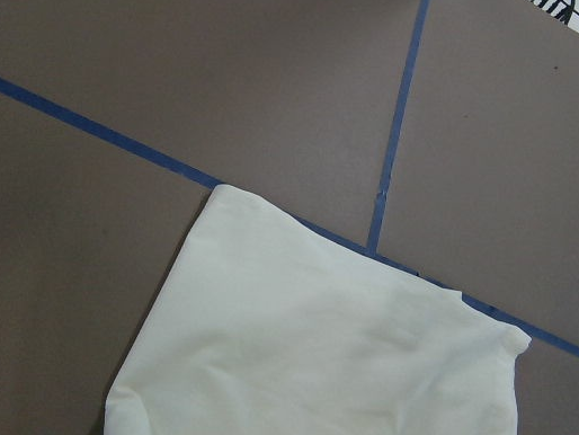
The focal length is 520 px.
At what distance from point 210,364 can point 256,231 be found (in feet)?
0.336

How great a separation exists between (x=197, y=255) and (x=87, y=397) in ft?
0.376

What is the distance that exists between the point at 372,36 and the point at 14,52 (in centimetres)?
31.9

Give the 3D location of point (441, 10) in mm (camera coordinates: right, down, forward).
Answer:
(164, -224, 567)

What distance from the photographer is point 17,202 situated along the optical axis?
1.113ft

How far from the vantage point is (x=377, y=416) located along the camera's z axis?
39.2 cm

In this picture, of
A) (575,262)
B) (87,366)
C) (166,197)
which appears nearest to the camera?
(87,366)

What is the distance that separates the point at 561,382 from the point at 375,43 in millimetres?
360

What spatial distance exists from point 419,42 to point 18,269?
42.7cm

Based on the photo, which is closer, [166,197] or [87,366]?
[87,366]

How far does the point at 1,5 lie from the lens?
375 millimetres

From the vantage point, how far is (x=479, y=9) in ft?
1.950

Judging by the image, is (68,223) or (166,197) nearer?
(68,223)

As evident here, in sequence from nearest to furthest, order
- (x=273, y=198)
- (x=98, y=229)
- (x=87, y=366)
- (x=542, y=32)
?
(x=87, y=366), (x=98, y=229), (x=273, y=198), (x=542, y=32)

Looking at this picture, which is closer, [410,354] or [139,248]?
[139,248]

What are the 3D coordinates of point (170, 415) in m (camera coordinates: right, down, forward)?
(-0.076, 0.126, 0.335)

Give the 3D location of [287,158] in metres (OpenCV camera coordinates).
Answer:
(-0.001, -0.049, 0.432)

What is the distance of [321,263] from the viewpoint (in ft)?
1.349

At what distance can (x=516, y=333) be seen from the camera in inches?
18.37

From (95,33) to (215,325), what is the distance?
239 mm

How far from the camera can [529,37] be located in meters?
0.616

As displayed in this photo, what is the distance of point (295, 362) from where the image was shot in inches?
14.94

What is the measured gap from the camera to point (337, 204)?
0.437m
